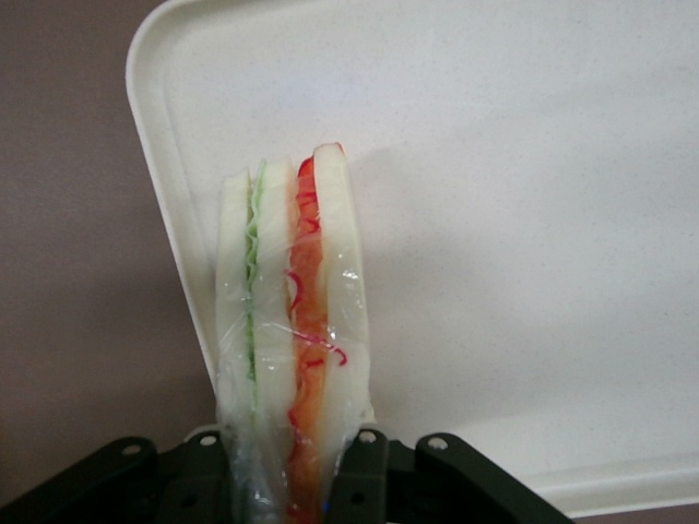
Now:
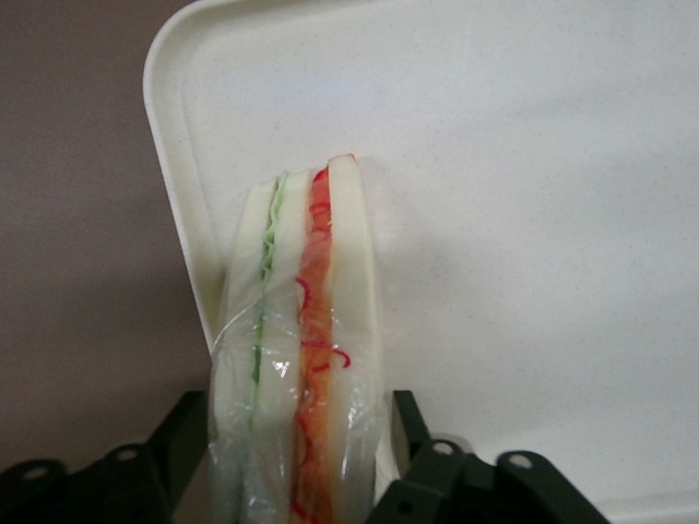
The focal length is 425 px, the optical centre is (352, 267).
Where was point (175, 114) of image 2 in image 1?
[157, 106]
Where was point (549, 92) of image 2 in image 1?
[511, 76]
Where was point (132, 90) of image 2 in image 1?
[117, 84]
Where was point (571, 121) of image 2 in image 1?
[533, 104]
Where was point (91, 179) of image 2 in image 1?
[81, 170]
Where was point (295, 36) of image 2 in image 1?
[268, 29]
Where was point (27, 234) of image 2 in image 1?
[24, 223]
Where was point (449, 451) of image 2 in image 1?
on the gripper
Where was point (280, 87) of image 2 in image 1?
[255, 78]
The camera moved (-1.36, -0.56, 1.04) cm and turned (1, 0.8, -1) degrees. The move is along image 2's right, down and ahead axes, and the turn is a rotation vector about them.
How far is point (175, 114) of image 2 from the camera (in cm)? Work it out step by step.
In image 1: (157, 106)
Lens distortion: small
Without the rotation = (157, 106) rotated by (-1, -0.8, 1) degrees = (154, 110)
Shift in x = 154 - 175 = -21 px
Pixels from centre = 154 - 352 = -198 px
Depth = (focal length · move right - pixels from centre · move ahead) / shift = (425 · (-1.36) - (-198) · 1.04) / (-21) = (-578 - (-205.92)) / (-21) = -372.08 / (-21) = 17.7 cm
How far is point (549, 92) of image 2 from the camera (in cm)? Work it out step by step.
In image 1: (511, 76)
Lens distortion: small
Without the rotation = (511, 76) rotated by (-1, -0.8, 1) degrees = (506, 89)
Shift in x = 506 - 549 = -43 px
Pixels from centre = 506 - 352 = 154 px
Depth = (focal length · move right - pixels from centre · move ahead) / shift = (425 · (-1.36) - 154 · 1.04) / (-43) = (-578 - 160.16) / (-43) = -738.16 / (-43) = 17.2 cm
